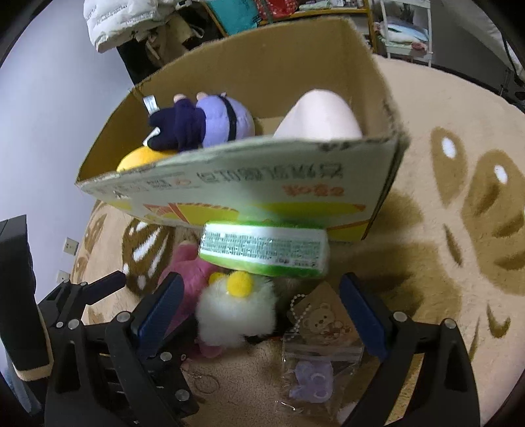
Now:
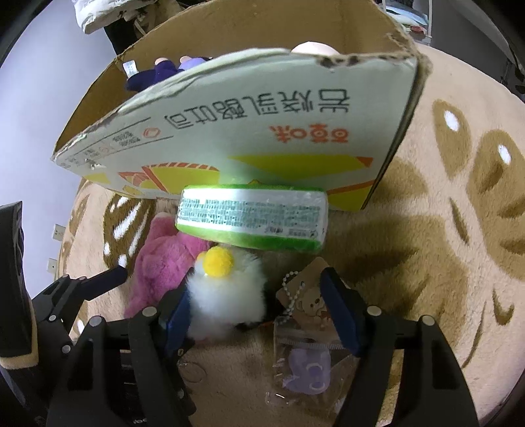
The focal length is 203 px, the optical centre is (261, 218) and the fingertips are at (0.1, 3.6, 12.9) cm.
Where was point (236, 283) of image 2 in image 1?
[253, 301]
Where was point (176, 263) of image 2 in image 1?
[190, 282]
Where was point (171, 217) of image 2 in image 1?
[193, 245]
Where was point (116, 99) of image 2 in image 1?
[137, 130]
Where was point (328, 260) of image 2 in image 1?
[332, 283]
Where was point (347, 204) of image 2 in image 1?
[348, 235]
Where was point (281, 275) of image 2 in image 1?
[289, 296]
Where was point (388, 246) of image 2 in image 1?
[385, 271]
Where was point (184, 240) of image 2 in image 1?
[200, 264]
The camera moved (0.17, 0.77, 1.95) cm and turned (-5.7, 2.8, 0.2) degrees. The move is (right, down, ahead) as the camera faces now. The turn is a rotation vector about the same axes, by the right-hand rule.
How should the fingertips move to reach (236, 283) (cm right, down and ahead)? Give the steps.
Match in image 1: (253, 301)
Lens distortion: small
Corrected for the turn = (253, 301) rotated by (5.7, -2.8, -0.2) degrees = (244, 279)
Disparity in x = 244 − 236 = 8 px, too small to triangulate
Depth ≈ 9.3 cm
Right of the camera = (x − centre x) × depth / focal length = (236 − 261) × 9.3 / 203 = -1.1 cm
Down from the camera = (y − centre y) × depth / focal length = (283 − 218) × 9.3 / 203 = 3.0 cm
From the fingertips = (right, down, depth) − fingertips = (-1.1, 3.0, 9.3) − (0.1, 3.6, 12.9) = (-1.2, -0.6, -3.6) cm
Between the fingers? maybe
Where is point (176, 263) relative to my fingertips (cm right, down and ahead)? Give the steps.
Match in image 1: (190, 282)
Lens distortion: too large to triangulate
Depth ≈ 11.3 cm
Right of the camera ≈ -5.1 cm
Down from the camera ≈ 2.7 cm
From the fingertips = (right, down, depth) − fingertips = (-5.1, 2.7, 11.3) − (0.1, 3.6, 12.9) = (-5.2, -0.9, -1.6) cm
Between the fingers? no
